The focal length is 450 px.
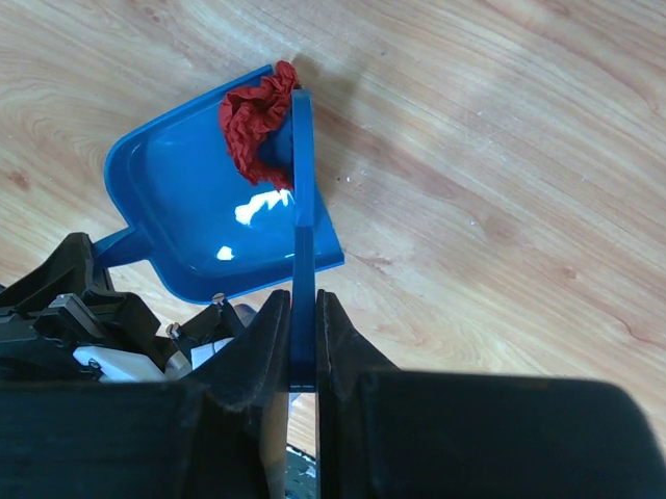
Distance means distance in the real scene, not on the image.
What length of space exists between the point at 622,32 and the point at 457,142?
0.08 metres

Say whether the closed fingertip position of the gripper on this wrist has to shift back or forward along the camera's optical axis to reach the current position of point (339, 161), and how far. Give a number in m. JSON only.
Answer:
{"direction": "forward", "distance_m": 0.112}

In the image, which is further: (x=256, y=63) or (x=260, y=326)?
(x=256, y=63)

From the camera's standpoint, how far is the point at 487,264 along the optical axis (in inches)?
10.83

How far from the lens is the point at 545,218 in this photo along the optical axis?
256 mm

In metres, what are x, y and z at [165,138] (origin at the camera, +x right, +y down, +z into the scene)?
(-0.097, -0.065, 0.253)

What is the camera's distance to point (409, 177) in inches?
10.14

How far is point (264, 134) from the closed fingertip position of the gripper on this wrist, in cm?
11.8

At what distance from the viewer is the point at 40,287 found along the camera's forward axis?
0.746 ft

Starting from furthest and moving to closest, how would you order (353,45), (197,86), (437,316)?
(437,316)
(197,86)
(353,45)

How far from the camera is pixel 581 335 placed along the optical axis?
0.29 metres

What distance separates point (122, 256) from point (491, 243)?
0.717ft

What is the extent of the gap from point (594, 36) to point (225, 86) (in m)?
0.18

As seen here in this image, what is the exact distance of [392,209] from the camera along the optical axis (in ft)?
0.88

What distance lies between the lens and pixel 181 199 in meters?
0.27

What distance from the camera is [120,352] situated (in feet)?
0.54

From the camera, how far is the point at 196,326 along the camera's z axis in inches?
6.20

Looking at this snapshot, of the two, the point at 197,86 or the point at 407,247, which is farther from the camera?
the point at 407,247

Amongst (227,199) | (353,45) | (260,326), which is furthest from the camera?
(227,199)

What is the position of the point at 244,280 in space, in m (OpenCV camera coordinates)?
(-0.060, 0.020, 0.296)

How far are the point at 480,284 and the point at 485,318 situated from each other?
0.086ft

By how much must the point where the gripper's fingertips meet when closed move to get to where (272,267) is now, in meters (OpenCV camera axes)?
(-0.024, -0.005, 0.145)

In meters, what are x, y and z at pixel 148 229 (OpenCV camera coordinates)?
(-0.114, -0.013, 0.267)

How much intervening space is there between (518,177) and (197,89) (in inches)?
7.36

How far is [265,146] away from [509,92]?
128 mm

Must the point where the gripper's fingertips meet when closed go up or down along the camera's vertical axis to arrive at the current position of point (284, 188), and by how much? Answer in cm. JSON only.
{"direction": "up", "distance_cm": 5.3}
